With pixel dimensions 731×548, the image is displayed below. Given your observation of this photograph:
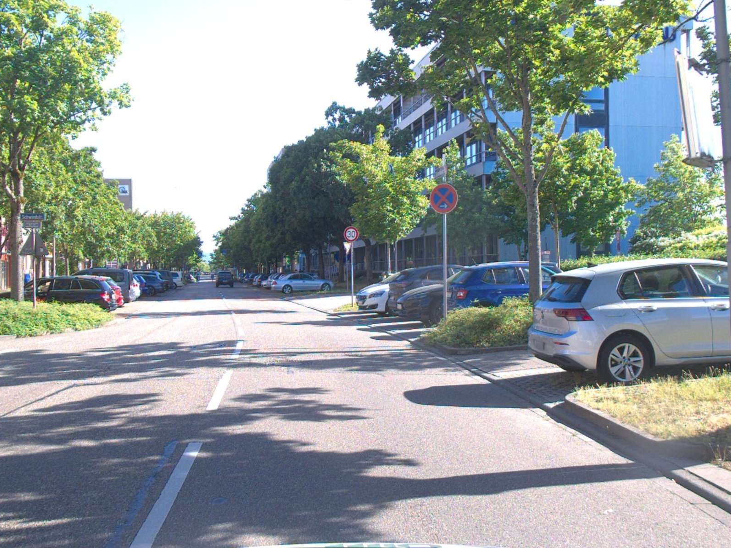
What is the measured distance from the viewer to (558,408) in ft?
27.3

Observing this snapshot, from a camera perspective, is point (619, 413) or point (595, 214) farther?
point (595, 214)

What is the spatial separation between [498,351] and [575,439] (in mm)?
6292

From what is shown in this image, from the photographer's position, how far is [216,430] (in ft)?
23.1

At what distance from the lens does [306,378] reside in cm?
1042

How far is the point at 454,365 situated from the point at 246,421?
5312 millimetres

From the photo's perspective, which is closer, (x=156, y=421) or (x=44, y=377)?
(x=156, y=421)

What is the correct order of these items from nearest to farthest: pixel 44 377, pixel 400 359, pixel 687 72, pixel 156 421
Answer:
pixel 687 72 < pixel 156 421 < pixel 44 377 < pixel 400 359

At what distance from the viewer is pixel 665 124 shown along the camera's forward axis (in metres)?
56.1

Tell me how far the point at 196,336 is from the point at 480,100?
8.16 metres

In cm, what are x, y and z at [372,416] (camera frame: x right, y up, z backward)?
(7, -144, -784)

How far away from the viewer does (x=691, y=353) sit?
910cm

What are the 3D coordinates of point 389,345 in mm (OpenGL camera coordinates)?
(503, -1400, -15250)

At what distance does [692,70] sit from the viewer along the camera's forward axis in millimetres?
6484

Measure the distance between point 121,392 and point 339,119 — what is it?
156 ft

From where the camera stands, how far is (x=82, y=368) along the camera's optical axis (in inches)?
468

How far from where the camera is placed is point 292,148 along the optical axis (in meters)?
53.0

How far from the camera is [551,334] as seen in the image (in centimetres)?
949

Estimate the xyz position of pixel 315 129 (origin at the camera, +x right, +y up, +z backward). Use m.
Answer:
(-3.79, 10.48, -56.06)

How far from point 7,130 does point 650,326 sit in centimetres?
1749

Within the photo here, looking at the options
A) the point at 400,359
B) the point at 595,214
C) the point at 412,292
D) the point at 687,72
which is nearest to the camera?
the point at 687,72

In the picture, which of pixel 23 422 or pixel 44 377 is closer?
pixel 23 422

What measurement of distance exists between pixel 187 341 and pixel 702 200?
3021 centimetres
